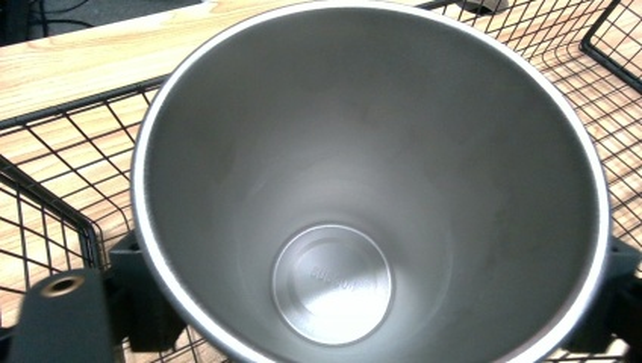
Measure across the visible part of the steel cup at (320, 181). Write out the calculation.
Real size ~ 7.7 cm
Endpoints: (132, 181), (604, 181)
Apparent size = 604 - 132 = 472 px
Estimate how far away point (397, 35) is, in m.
0.082
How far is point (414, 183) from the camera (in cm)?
10.8
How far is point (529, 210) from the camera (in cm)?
6.9
